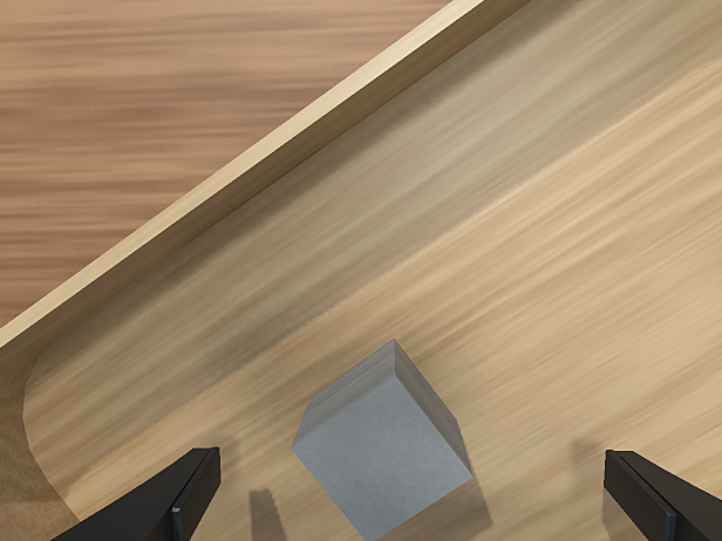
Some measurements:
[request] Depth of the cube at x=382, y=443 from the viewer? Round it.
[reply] 5 inches
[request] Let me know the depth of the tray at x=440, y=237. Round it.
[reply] 6 inches
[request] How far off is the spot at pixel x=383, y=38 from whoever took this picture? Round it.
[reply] 6 inches
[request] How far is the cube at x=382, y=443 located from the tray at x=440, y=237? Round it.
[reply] 2 inches
